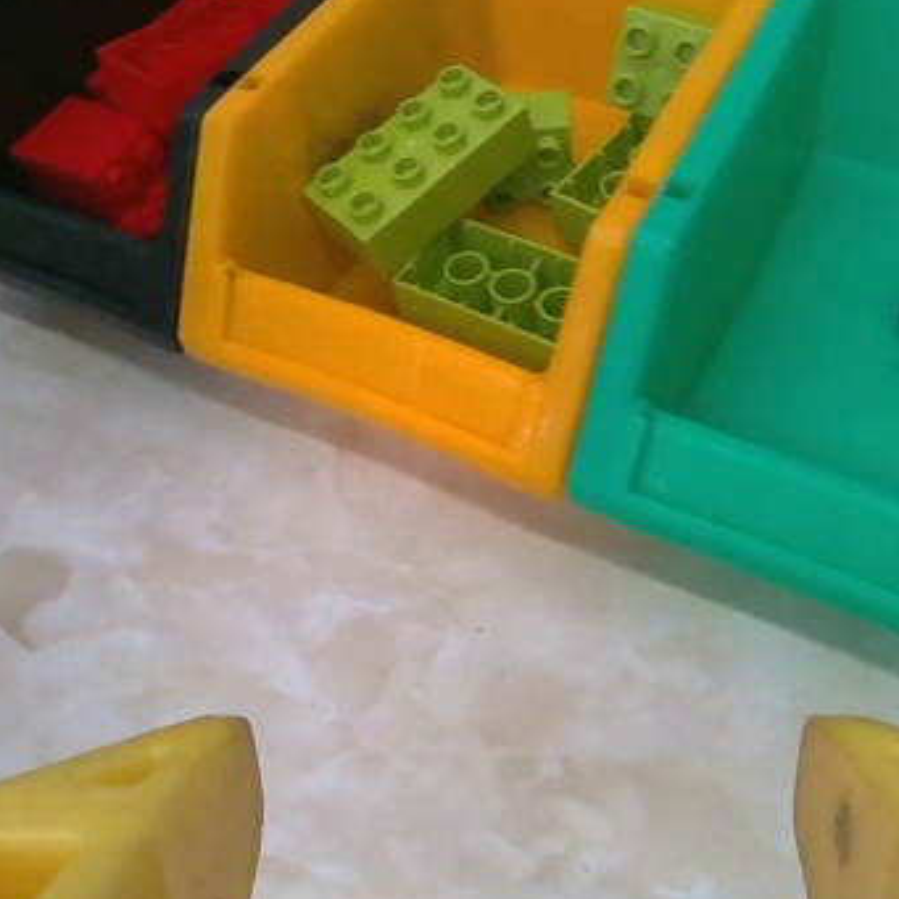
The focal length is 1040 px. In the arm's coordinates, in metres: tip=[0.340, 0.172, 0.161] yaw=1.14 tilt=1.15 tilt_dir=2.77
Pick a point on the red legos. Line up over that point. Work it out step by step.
Red legos: at (154, 90)
Going straight down, the gripper lands: below the picture
Error right in the picture ≈ -0.132 m
Error up in the picture ≈ 0.258 m
Picture right, in the arm's axes = (cos(yaw), sin(yaw)) = (cos(1.14), sin(1.14)) = (0.418, 0.909)
Picture up, in the arm's axes = (-sin(yaw), cos(yaw)) = (-0.909, 0.418)
Move = error right × picture right + error up × picture up = -0.132 × (0.418, 0.909) + 0.258 × (-0.909, 0.418) = (-0.290, -0.012) m
Target = tip + move = (0.340, 0.172) + (-0.290, -0.012) = (0.050, 0.160) m
Length of the move = √((-0.290)² + (-0.012)²) = 0.290 m
Lined up before moving (within 0.02 m)? 0.290 ≥ 0.02, so no
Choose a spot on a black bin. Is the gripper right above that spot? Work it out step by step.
Black bin: at (48, 25)
Going straight down, the gripper lands: below the picture
Error right in the picture ≈ -0.171 m
Error up in the picture ≈ 0.287 m
Picture right, in the arm's axes = (cos(yaw), sin(yaw)) = (cos(1.14), sin(1.14)) = (0.418, 0.909)
Picture up, in the arm's axes = (-sin(yaw), cos(yaw)) = (-0.909, 0.418)
Move = error right × picture right + error up × picture up = -0.171 × (0.418, 0.909) + 0.287 × (-0.909, 0.418) = (-0.332, -0.035) m
Target = tip + move = (0.340, 0.172) + (-0.332, -0.035) = (0.008, 0.137) m
Length of the move = √((-0.332)² + (-0.035)²) = 0.334 m
Lined up (within 0.02 m)? 0.334 ≥ 0.02, so no
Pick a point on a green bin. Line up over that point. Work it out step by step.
Green bin: at (866, 525)
Going straight down, the gripper lands: below the picture
Error right in the picture ≈ 0.061 m
Error up in the picture ≈ 0.087 m
Picture right, in the arm's axes = (cos(yaw), sin(yaw)) = (cos(1.14), sin(1.14)) = (0.418, 0.909)
Picture up, in the arm's axes = (-sin(yaw), cos(yaw)) = (-0.909, 0.418)
Move = error right × picture right + error up × picture up = 0.061 × (0.418, 0.909) + 0.087 × (-0.909, 0.418) = (-0.054, 0.092) m
Target = tip + move = (0.340, 0.172) + (-0.054, 0.092) = (0.286, 0.264) m
Length of the move = √((-0.054)² + 0.092²) = 0.107 m
Lined up before moving (within 0.02 m)? 0.107 ≥ 0.02, so no
